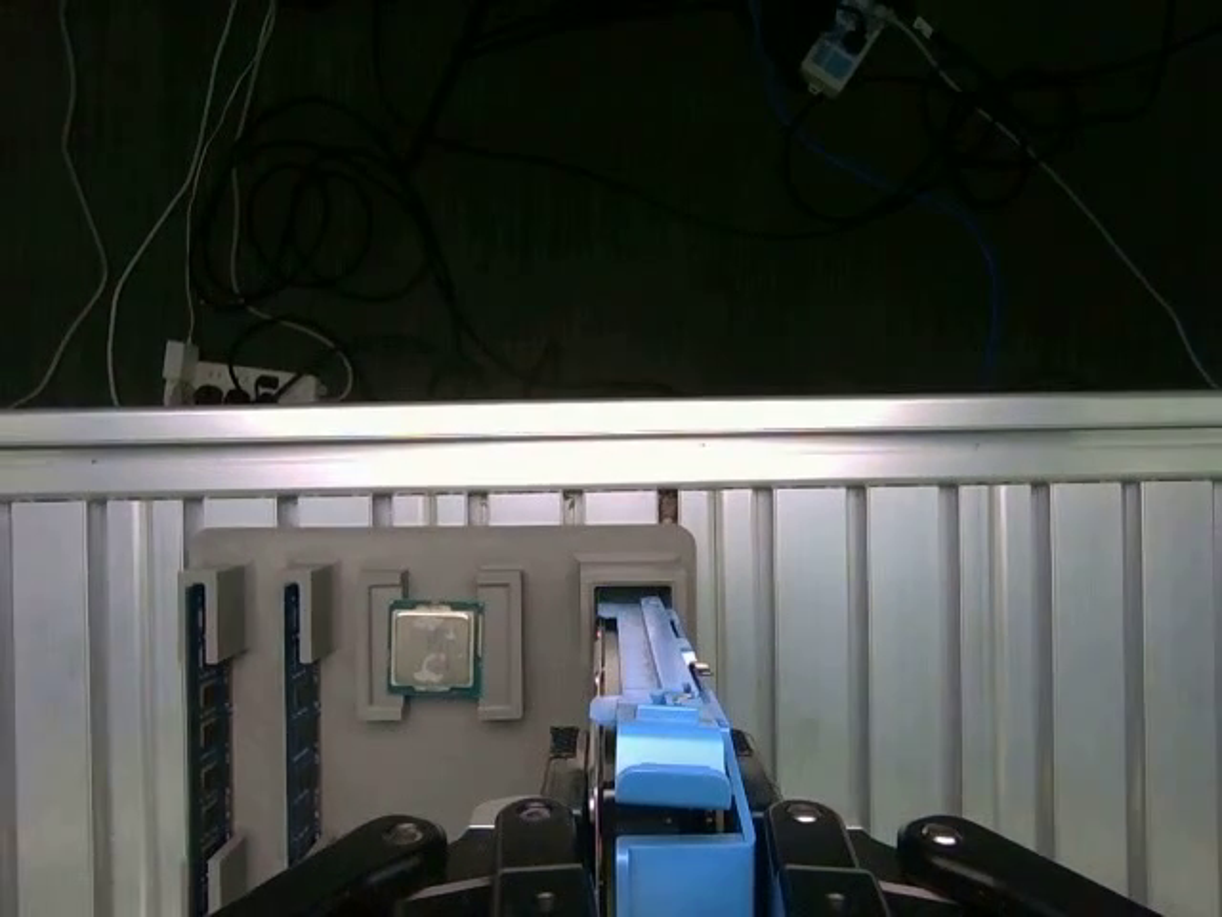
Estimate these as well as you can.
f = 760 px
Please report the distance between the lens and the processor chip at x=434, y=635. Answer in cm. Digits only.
29.6
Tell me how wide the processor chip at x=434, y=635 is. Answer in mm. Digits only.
34
